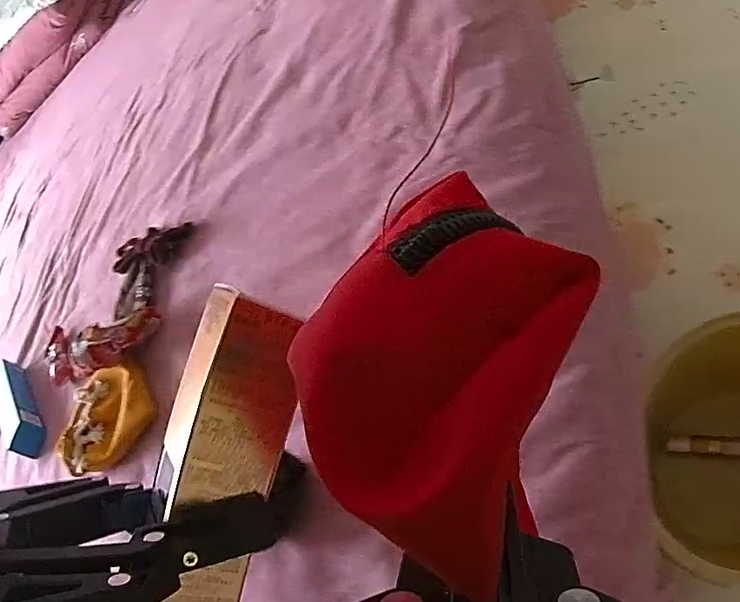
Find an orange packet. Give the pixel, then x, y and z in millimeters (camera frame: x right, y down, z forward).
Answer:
(106, 420), at (-266, 107, 474)

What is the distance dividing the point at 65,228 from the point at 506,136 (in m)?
0.722

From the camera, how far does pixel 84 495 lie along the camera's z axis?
187 millimetres

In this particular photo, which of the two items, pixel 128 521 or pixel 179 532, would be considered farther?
pixel 128 521

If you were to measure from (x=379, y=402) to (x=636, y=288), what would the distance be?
82.0 cm

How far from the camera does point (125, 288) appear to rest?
1.771ft

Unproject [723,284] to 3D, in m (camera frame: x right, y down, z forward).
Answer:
(0.545, -0.040, 0.703)

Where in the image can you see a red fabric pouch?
[440,373]

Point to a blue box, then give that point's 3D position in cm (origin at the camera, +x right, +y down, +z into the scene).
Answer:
(22, 408), at (-46.3, 11.8, 58.0)

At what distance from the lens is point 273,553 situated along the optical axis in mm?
333

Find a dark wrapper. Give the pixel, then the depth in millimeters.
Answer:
(148, 251), 528 millimeters

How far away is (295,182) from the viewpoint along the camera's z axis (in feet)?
1.555

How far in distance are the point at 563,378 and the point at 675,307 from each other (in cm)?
56.7

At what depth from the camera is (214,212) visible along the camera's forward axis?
1.717ft

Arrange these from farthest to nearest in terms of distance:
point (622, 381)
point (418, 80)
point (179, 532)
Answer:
1. point (418, 80)
2. point (622, 381)
3. point (179, 532)

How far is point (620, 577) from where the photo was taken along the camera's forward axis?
237 mm

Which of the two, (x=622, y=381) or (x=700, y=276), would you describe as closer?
(x=622, y=381)

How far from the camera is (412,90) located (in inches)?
17.79

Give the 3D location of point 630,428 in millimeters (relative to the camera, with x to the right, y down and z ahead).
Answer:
(154, 75, 285)

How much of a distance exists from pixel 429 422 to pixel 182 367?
43.0cm

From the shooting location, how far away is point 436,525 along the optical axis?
0.230 ft
